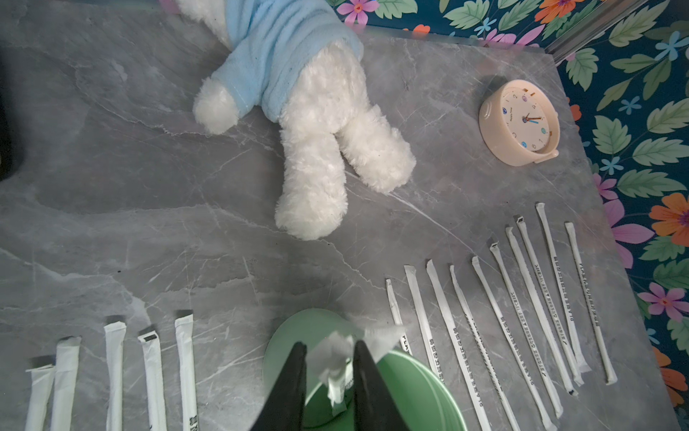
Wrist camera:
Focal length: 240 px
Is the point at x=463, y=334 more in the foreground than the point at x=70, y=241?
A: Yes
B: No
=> B
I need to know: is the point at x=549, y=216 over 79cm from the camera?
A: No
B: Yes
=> A
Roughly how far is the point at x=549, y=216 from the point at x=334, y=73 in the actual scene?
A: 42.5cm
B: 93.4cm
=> A
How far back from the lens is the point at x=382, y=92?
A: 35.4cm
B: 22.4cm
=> A
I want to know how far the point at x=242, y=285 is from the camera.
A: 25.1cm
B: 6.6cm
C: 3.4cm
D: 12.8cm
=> A
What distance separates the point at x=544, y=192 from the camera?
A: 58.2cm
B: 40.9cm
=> B
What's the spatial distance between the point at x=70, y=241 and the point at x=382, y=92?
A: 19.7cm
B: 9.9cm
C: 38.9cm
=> C
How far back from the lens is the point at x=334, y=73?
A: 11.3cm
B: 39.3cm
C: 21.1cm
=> C
